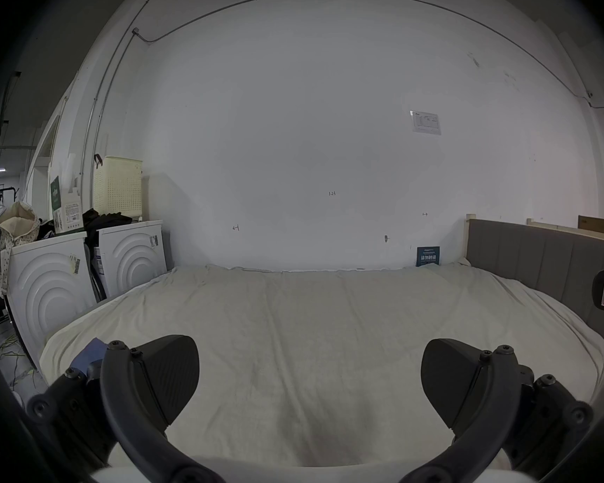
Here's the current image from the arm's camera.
Does the spot at pixel column 384, row 228 lie beyond 0.87 m of the camera? yep
Does the spot at pixel column 378, row 223 lie beyond 0.6 m of the camera? yep
Does the spot at pixel column 215, row 143 lie beyond 0.56 m of the camera? yep
Does the spot at pixel column 364, row 109 lie beyond 0.5 m of the camera? yep
Does the spot at pixel column 230, row 206 lie beyond 0.8 m of the camera? yep
